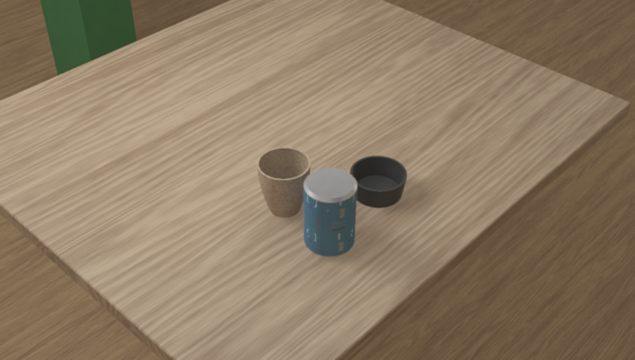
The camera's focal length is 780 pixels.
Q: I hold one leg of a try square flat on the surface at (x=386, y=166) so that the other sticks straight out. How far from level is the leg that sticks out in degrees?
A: 7 degrees.
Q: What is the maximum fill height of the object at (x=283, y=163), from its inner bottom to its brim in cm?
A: 8 centimeters.
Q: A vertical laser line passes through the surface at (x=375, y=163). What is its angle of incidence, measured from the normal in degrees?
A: 83 degrees.
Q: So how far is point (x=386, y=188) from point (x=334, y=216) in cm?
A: 19 centimeters.
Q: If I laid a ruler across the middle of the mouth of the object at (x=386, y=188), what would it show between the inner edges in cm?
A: 8 centimeters.
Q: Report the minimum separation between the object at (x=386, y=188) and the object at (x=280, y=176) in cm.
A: 7 centimeters.
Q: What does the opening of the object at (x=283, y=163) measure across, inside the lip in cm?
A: 7 centimeters.
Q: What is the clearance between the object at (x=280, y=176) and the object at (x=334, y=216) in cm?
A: 2 centimeters.
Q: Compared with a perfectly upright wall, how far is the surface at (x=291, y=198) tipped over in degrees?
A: 10 degrees.
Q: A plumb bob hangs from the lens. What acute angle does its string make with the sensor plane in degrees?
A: 39 degrees.
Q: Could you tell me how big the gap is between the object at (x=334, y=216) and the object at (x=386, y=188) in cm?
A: 5 centimeters.
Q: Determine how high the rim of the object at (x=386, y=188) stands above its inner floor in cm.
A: 3 centimeters.
